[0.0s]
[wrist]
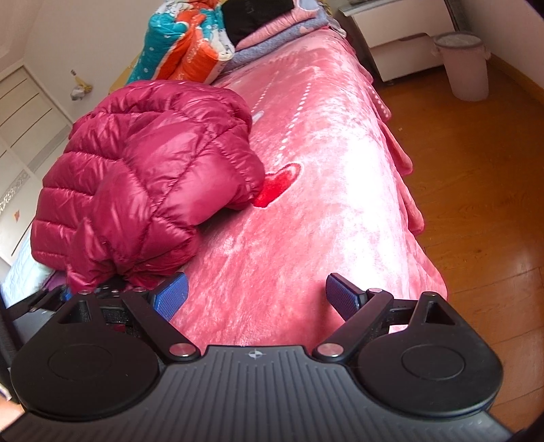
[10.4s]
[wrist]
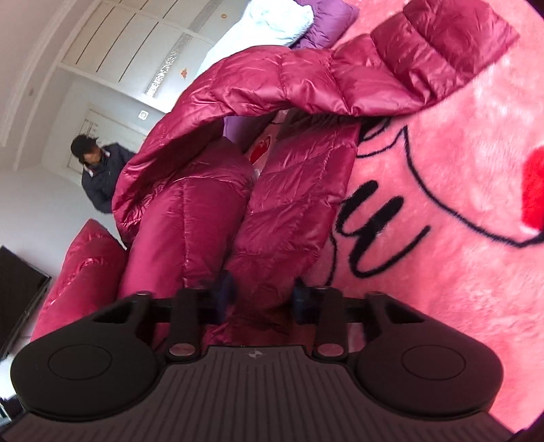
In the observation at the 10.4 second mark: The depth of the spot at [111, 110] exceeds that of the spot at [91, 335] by 214.7 centimeters.
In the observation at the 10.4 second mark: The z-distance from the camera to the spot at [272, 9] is 29.9 centimeters.
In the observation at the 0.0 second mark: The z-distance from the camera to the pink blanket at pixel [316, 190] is 25.6 centimeters.
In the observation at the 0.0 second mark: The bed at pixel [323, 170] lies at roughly 27.2 centimeters from the camera.
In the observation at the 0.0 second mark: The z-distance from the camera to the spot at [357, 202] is 23.7 centimeters.
